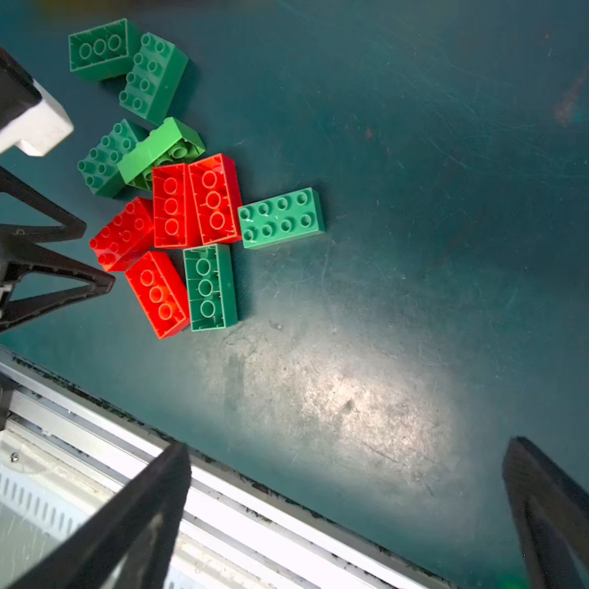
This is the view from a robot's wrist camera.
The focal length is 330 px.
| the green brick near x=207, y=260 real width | 3.8 cm |
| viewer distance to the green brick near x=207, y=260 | 26.7 cm |
